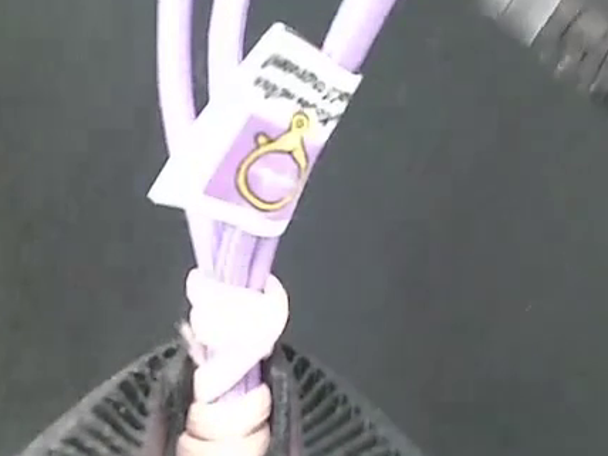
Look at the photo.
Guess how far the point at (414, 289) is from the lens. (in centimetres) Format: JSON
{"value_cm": 28.4}
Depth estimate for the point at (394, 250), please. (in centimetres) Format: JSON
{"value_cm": 28.4}
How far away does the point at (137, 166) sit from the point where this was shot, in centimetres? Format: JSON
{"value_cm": 26.5}
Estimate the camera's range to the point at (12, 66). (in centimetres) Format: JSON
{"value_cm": 26.0}
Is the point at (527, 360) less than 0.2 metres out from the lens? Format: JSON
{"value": false}
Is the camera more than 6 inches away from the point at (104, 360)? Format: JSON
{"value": true}
